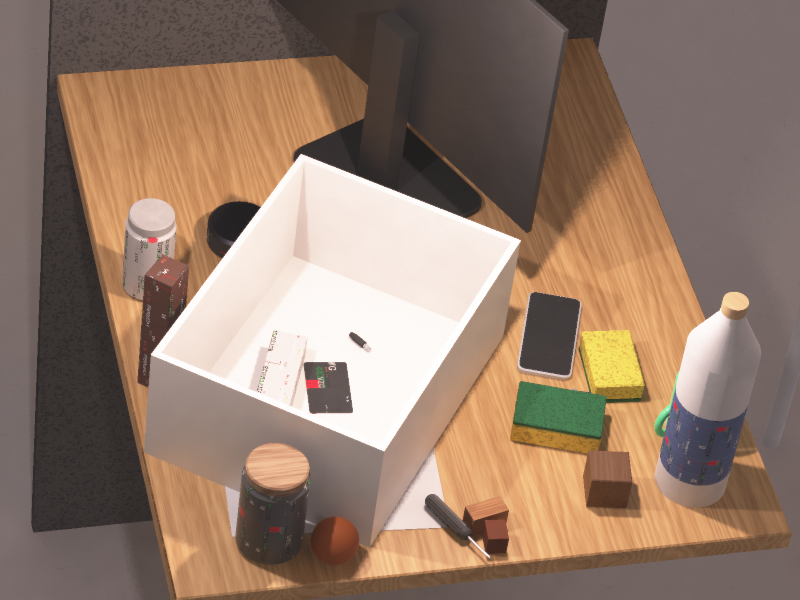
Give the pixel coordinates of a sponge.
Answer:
(611, 365)

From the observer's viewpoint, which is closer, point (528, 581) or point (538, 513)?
point (538, 513)

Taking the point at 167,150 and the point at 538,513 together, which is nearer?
the point at 538,513

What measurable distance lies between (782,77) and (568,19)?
1.561 m

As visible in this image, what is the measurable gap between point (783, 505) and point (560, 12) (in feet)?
3.660

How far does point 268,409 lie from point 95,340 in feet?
3.408

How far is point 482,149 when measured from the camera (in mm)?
3976

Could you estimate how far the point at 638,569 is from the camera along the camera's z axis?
502.1cm

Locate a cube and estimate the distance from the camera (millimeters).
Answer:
(607, 479), 3801 millimeters

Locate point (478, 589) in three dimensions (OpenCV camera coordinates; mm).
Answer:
(122, 450, 4957)

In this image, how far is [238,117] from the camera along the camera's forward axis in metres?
4.258

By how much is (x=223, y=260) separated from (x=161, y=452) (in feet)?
0.792

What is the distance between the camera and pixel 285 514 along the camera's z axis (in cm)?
364.9

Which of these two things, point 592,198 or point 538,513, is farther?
point 592,198

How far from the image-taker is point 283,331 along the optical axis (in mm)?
3982

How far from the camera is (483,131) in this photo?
3.958 metres

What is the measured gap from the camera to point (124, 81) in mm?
4285

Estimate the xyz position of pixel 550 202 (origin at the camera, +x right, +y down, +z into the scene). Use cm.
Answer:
(19.9, -12.9, 420.5)

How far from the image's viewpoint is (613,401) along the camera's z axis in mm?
3957
